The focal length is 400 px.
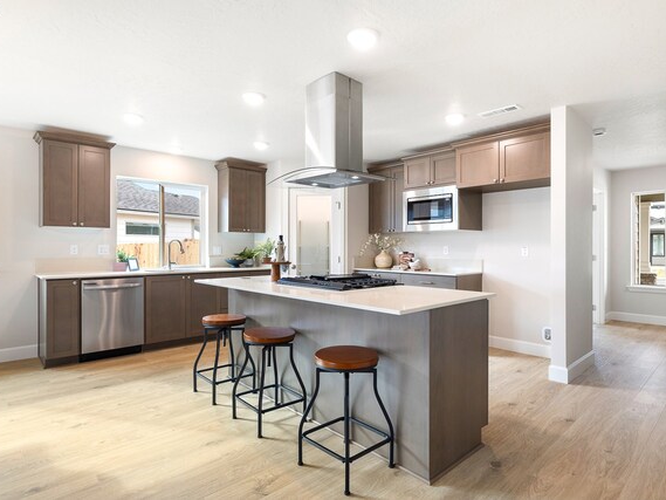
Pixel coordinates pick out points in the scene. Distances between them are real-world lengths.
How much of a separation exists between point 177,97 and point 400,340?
2.67 meters

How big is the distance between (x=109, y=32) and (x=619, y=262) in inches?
291

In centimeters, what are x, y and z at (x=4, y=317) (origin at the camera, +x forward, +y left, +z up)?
(404, 342, -71)

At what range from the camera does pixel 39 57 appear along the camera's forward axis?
8.45ft

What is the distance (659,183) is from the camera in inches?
242

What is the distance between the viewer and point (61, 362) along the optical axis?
3970 mm

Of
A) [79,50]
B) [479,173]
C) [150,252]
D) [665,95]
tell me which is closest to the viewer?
[79,50]

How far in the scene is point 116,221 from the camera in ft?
15.8

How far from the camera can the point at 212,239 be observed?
5660 millimetres

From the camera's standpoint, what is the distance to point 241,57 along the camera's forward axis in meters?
2.62

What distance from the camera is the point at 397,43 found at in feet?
8.04

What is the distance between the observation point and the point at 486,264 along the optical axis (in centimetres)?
492

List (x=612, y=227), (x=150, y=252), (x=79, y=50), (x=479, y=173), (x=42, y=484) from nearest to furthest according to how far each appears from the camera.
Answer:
(x=42, y=484), (x=79, y=50), (x=479, y=173), (x=150, y=252), (x=612, y=227)

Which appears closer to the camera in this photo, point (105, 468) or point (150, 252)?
point (105, 468)

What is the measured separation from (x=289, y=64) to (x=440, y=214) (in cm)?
275

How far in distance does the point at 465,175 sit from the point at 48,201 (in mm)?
4475

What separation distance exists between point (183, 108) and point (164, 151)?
1.78 m

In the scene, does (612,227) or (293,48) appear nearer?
(293,48)

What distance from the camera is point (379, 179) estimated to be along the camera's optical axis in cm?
305

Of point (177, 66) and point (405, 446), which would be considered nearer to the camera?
point (405, 446)

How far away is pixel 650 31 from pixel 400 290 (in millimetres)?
2061

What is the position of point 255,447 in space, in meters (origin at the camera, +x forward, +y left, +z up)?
(2.39, 0.47, -1.19)

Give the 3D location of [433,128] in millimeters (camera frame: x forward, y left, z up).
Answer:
(4183, -1043, 1265)
